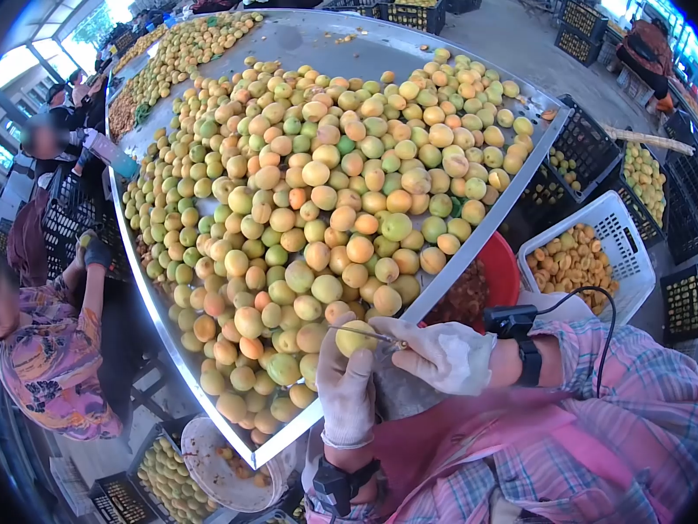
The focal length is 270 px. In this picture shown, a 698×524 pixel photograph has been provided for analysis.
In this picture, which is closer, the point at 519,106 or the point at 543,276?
the point at 519,106

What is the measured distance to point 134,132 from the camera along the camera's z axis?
0.784 meters

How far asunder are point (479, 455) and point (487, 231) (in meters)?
0.321

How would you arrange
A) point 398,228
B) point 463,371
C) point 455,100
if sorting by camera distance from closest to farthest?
point 463,371, point 398,228, point 455,100

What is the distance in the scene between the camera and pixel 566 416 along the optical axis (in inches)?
7.31

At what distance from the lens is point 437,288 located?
0.372 meters

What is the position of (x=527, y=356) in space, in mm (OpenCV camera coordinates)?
(185, 98, 221)

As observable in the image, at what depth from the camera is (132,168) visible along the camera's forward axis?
0.648 meters

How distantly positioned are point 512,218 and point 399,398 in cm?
70.7

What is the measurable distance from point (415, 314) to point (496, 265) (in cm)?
39.0

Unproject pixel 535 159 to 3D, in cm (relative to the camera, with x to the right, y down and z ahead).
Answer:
(36.9, -20.4, 40.7)

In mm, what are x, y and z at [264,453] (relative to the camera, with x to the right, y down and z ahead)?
(-139, 308, 336)

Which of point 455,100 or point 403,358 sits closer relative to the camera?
point 403,358

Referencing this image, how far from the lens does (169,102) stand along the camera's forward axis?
79.5 cm

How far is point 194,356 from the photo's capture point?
433mm

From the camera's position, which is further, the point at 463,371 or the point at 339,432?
the point at 339,432

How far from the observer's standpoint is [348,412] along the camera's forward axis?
0.811 ft

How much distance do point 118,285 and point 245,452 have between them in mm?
1109

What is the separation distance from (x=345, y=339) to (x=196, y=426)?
591 mm

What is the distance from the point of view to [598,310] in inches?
23.64

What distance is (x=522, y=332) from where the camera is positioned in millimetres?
254

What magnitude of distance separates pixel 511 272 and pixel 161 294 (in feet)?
2.634

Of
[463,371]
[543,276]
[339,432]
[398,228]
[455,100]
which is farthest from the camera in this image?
[543,276]
